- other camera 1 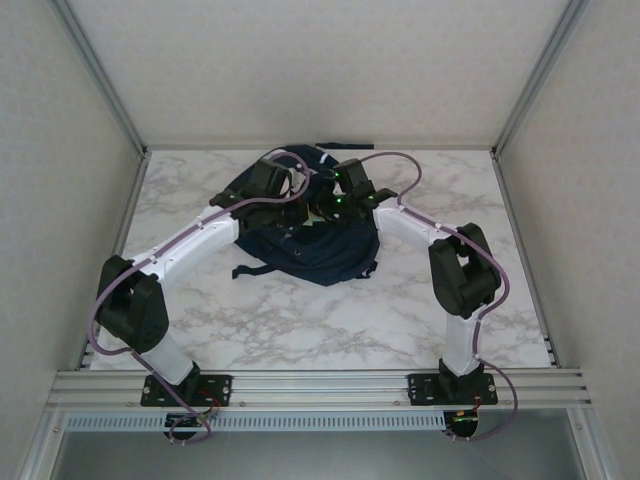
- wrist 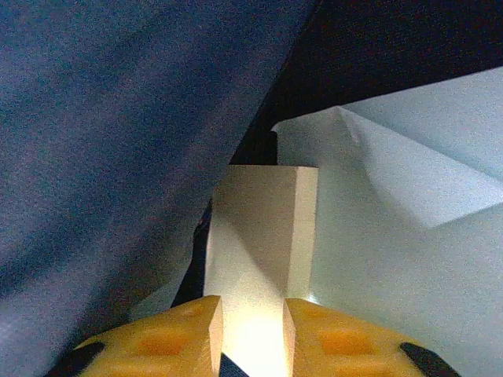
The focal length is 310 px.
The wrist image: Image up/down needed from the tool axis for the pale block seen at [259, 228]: Up
